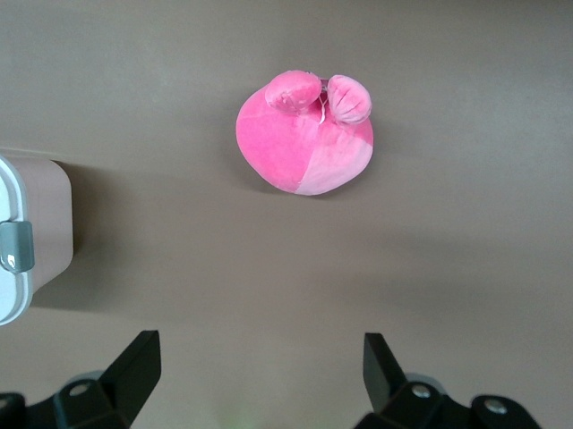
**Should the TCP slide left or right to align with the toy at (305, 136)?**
right

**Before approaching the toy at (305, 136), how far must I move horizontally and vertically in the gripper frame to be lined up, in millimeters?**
right by 33 / up by 123

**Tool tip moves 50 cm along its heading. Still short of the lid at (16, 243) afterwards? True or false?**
false

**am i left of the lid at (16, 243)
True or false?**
false

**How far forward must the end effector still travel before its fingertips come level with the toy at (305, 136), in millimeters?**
250

